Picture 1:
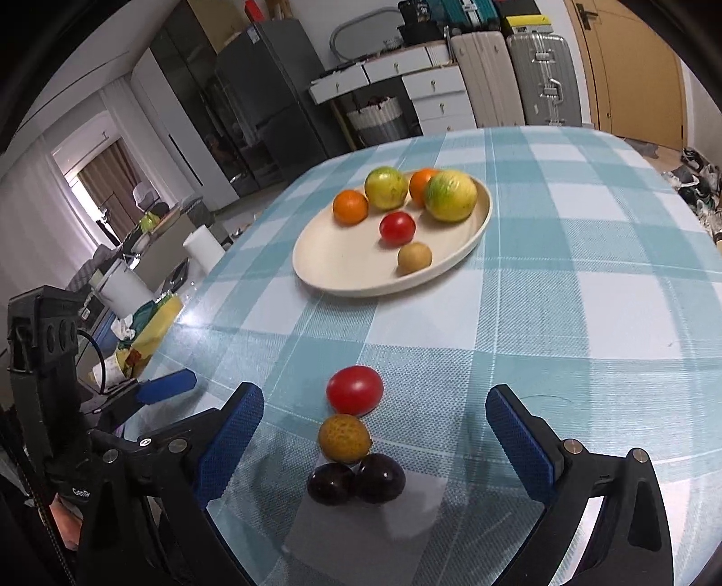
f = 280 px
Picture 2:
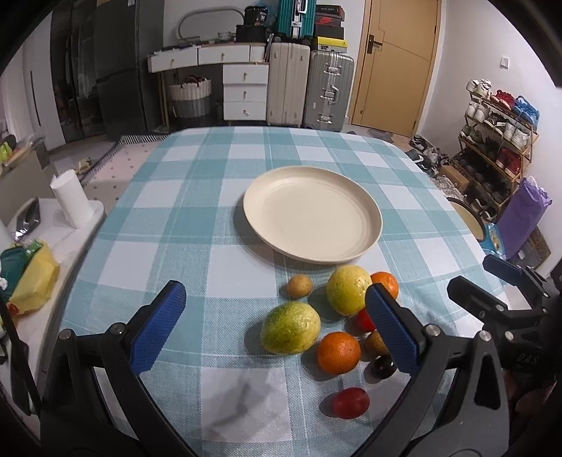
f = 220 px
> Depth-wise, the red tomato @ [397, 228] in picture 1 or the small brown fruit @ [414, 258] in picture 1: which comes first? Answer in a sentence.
The closer one is the small brown fruit.
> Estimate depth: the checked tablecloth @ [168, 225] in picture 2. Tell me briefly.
31.3 centimeters from the camera.
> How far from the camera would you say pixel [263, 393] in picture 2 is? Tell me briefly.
Estimated at 16.1 centimeters.
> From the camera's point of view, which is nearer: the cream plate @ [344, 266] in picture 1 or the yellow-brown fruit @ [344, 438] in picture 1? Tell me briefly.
The yellow-brown fruit, I think.
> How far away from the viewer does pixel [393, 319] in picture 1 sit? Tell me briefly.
Somewhere near 20.6 centimeters.
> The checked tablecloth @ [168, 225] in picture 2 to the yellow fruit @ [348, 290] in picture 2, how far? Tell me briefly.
Looks like 27.5 centimeters.
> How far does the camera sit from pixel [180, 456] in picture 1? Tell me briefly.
Around 5.4 centimeters.
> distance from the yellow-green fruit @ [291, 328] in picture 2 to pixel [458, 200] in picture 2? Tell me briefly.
About 113.7 centimeters.
